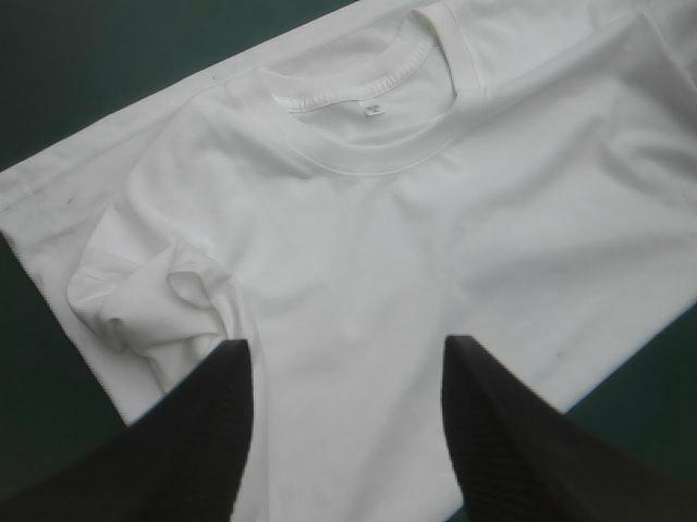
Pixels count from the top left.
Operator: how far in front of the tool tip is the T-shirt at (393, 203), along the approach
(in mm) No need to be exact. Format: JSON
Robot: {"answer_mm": 258}
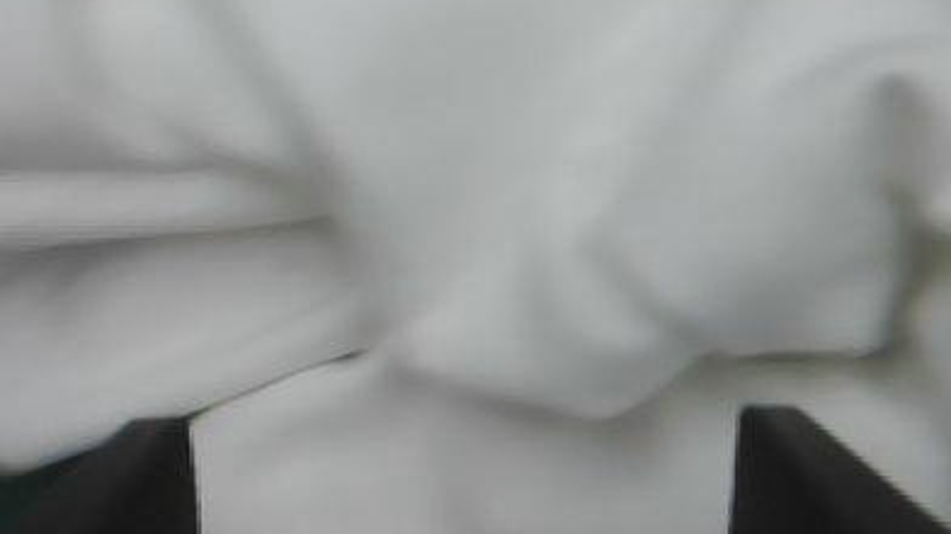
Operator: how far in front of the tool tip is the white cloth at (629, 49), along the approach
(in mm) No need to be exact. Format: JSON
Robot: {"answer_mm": 80}
